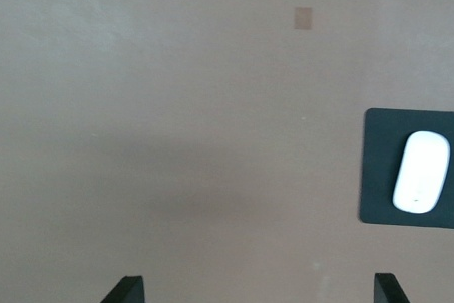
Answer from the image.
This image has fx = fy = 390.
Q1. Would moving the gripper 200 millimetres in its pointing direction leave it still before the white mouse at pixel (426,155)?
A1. Yes.

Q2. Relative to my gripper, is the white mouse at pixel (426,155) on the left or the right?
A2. Right.

